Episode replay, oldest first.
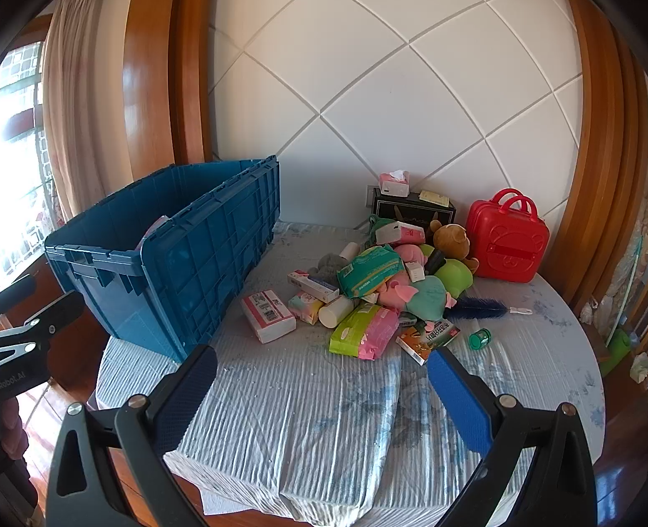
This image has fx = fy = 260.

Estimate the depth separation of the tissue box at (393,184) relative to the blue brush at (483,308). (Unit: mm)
Approximately 183 mm.

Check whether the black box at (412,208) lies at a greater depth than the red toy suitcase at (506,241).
Yes.

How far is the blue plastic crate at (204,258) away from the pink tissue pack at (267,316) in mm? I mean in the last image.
Approximately 190 mm.

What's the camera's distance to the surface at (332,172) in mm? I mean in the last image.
Approximately 896 mm.

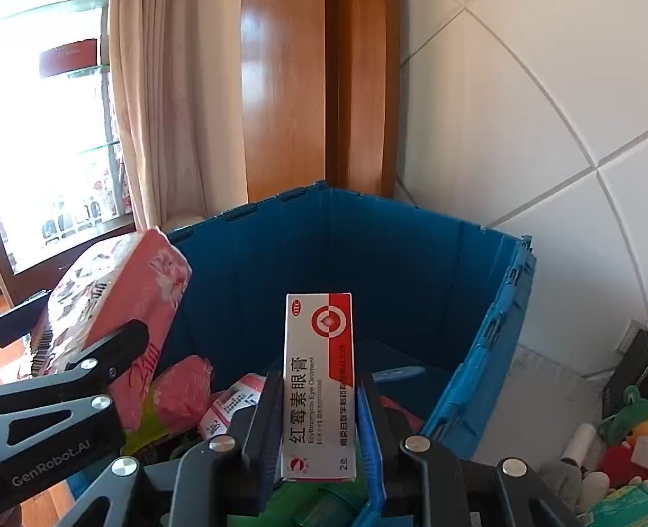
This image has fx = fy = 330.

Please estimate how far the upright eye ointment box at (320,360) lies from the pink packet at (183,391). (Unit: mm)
Approximately 257 mm.

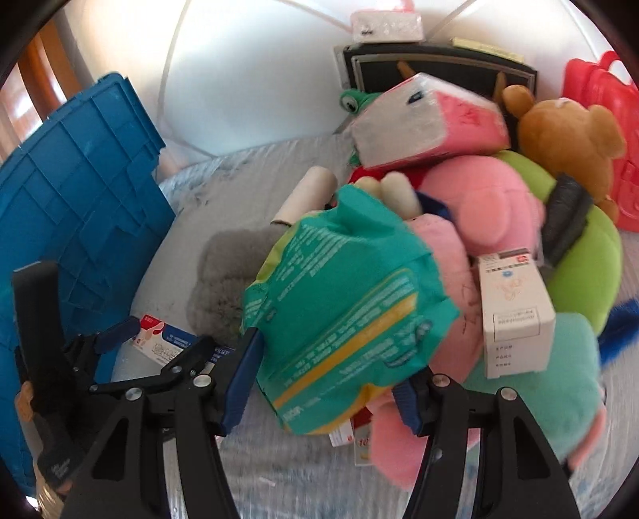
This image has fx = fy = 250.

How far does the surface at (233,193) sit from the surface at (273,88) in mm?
Approximately 221 mm.

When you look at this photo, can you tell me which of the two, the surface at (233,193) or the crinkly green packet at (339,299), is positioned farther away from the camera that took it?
The surface at (233,193).

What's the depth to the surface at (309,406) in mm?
Approximately 100 mm.

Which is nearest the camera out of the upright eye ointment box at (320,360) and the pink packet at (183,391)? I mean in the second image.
The upright eye ointment box.

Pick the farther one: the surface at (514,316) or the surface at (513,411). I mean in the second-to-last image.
The surface at (513,411).

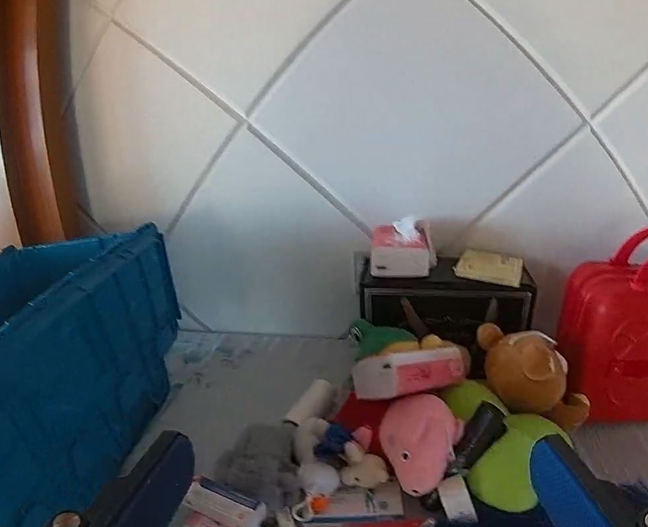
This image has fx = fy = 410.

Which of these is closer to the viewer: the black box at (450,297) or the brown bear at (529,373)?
The brown bear.

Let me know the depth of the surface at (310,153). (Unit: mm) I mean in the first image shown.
Approximately 875 mm.

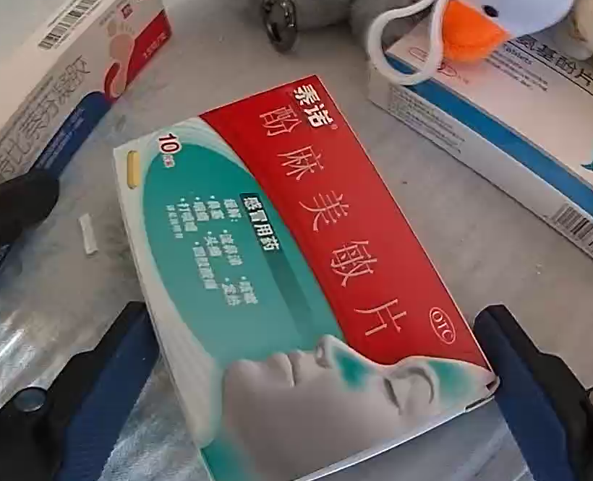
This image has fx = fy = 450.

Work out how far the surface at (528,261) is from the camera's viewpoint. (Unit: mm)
Approximately 137 mm.

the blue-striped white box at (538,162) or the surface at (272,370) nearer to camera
The surface at (272,370).

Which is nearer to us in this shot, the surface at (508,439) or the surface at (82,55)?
The surface at (508,439).

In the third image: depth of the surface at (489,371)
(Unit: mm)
Approximately 81 mm.

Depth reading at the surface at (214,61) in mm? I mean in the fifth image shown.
Approximately 183 mm.

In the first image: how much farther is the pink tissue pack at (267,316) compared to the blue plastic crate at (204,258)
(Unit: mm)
Approximately 122 mm.

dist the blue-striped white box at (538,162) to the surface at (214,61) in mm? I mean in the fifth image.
Approximately 139 mm.

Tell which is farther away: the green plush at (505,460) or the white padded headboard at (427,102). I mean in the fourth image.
The white padded headboard.

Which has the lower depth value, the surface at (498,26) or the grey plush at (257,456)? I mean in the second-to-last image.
The grey plush at (257,456).

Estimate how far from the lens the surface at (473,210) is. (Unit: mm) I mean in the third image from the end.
Approximately 114 mm.

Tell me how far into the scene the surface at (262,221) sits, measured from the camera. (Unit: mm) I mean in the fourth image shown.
Approximately 755 mm.

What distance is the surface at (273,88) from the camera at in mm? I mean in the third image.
Approximately 366 mm.

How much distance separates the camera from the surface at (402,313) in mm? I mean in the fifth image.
Approximately 106 mm.

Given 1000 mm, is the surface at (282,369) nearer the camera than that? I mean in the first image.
Yes.

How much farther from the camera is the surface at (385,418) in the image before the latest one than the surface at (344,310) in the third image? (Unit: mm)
365 mm.

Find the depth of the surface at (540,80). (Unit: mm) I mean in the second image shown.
Approximately 444 mm.

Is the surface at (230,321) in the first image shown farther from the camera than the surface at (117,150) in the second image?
No.

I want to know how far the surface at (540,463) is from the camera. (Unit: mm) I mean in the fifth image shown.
Approximately 73 mm.

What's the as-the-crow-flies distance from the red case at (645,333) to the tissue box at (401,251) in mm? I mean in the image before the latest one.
Approximately 368 mm.

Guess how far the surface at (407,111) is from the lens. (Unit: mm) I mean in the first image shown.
Approximately 715 mm.

